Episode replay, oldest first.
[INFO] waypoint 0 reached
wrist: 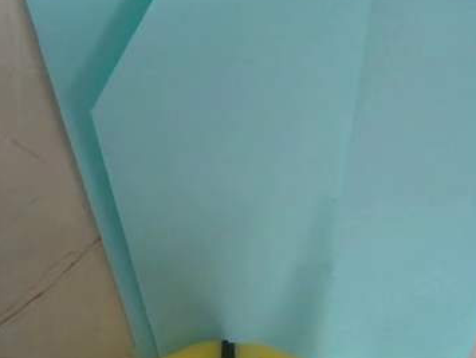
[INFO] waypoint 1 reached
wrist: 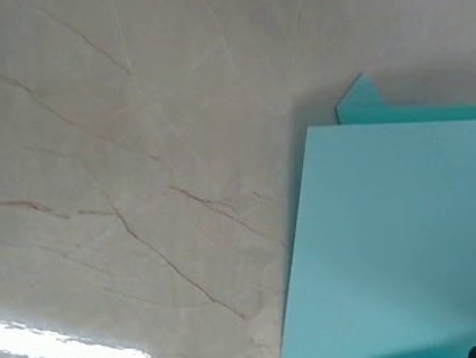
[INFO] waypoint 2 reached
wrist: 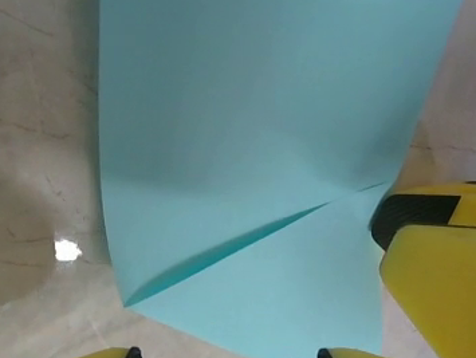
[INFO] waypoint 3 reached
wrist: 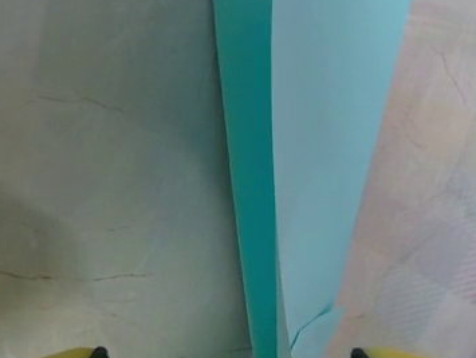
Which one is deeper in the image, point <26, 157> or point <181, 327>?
point <181, 327>
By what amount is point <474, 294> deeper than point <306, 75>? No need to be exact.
35 cm
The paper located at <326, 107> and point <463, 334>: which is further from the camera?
point <463, 334>
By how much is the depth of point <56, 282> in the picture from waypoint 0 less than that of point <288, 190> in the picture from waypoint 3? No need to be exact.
7 cm
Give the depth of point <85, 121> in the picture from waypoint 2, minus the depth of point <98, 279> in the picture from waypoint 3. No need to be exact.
-2 cm
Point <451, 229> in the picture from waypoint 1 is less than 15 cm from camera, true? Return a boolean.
false
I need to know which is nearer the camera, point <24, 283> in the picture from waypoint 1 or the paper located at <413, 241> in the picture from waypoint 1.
point <24, 283> in the picture from waypoint 1
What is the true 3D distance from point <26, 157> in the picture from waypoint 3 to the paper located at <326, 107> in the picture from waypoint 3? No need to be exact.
9 cm
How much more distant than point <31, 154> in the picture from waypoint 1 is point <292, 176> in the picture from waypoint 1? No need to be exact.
4 cm
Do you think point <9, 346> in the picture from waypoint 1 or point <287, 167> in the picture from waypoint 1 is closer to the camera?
point <9, 346> in the picture from waypoint 1
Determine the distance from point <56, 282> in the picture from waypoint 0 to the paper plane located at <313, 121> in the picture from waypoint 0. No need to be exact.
5 cm
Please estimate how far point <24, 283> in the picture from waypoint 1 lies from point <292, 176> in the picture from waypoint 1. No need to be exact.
8 cm
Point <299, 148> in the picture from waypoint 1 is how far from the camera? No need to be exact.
16 cm
